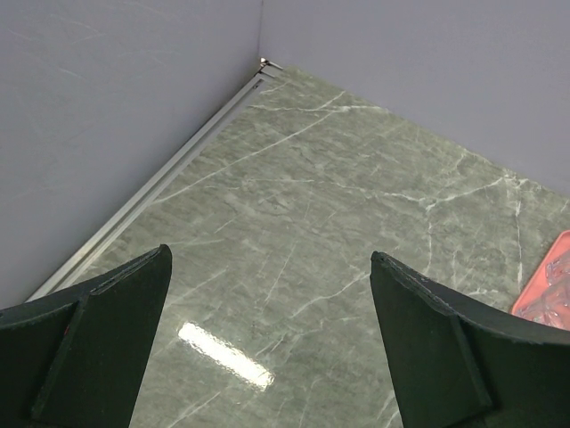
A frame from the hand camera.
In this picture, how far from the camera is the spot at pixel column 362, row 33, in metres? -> Roughly 0.528 m.
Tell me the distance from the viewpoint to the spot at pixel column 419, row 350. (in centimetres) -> It's 9.6 cm away.
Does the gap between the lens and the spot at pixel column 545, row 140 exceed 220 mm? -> yep
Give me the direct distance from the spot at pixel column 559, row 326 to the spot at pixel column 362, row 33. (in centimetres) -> Roughly 47.7 cm.
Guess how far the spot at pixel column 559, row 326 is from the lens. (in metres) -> Its depth is about 0.418 m.
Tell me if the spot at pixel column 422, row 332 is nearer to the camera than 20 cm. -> yep
